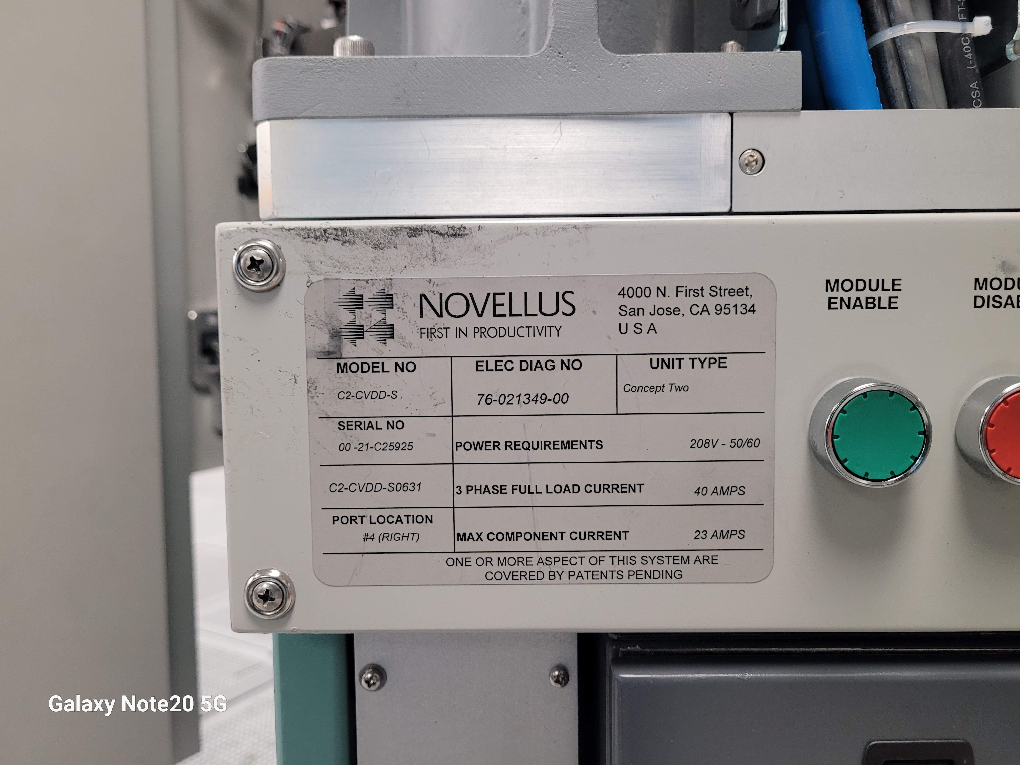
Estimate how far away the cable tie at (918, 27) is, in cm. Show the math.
Edges: (868, 38), (991, 24)
Actual size ≈ 4.2 cm
Apparent size = √((991 − 868)² + (38 − 24)²) = 124 px
Focal length ≈ 770 px
Distance = focal length × actual size / apparent size = 770 × 4.2 / 124 = 26.1 cm
